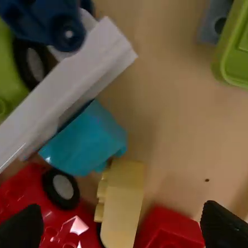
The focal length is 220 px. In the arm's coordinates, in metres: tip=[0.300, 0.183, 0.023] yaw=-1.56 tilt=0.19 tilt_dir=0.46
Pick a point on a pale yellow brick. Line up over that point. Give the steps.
Pale yellow brick: pixel (125, 206)
Where the gripper would land: (124, 196)
Error right in the picture ≈ 0.000 m
Error up in the picture ≈ -0.006 m
Picture right, in the arm's axes = (cos(yaw), sin(yaw)) = (cos(-1.56), sin(-1.56)) = (0.011, -1.000)
Picture up, in the arm's axes = (-sin(yaw), cos(yaw)) = (1.000, 0.011)
Move = error right × picture right + error up × picture up = 0.000 × (0.011, -1.000) + (-0.006) × (1.000, 0.011) = (-0.006, 0.000) m
New position = tip + move = (0.300, 0.183) + (-0.006, 0.000) = (0.294, 0.183) m
Length of the move = √((-0.006)² + 0.000²) = 0.006 m
Lined up before the move (within 0.02 m)? 0.006 < 0.02, so yes
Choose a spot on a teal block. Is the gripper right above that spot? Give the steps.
Teal block: pixel (84, 139)
Where the gripper would land: (124, 196)
Error right in the picture ≈ -0.020 m
Error up in the picture ≈ 0.028 m
Picture right, in the arm's axes = (cos(yaw), sin(yaw)) = (cos(-1.56), sin(-1.56)) = (0.011, -1.000)
Picture up, in the arm's axes = (-sin(yaw), cos(yaw)) = (1.000, 0.011)
Move = error right × picture right + error up × picture up = -0.020 × (0.011, -1.000) + 0.028 × (1.000, 0.011) = (0.028, 0.020) m
New position = tip + move = (0.300, 0.183) + (0.028, 0.020) = (0.328, 0.203) m
Length of the move = √(0.028² + 0.020²) = 0.034 m
Lined up (within 0.02 m)? 0.034 ≥ 0.02, so no
